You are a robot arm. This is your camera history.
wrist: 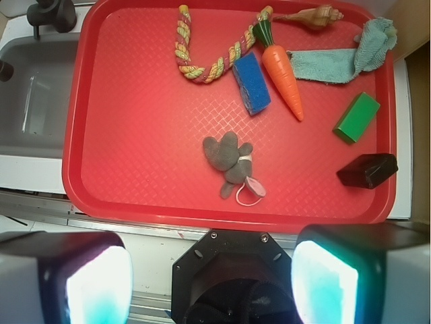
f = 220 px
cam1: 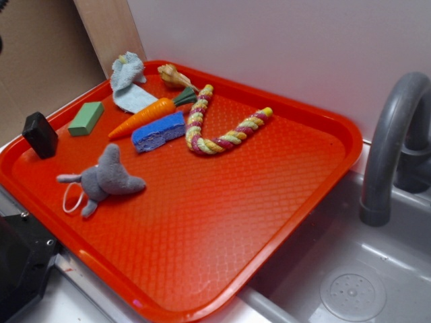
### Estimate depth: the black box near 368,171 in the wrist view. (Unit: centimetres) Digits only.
22.5

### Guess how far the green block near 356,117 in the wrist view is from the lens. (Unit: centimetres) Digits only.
26.1

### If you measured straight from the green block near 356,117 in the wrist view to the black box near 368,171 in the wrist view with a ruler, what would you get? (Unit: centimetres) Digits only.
7.6

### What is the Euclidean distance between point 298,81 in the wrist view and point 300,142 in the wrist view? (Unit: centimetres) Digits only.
8.0

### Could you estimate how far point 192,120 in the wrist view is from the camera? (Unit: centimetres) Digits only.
28.4

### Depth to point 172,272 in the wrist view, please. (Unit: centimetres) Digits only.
25.8

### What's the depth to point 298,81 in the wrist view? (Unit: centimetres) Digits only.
28.2

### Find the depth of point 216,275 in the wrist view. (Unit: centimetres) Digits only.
21.0

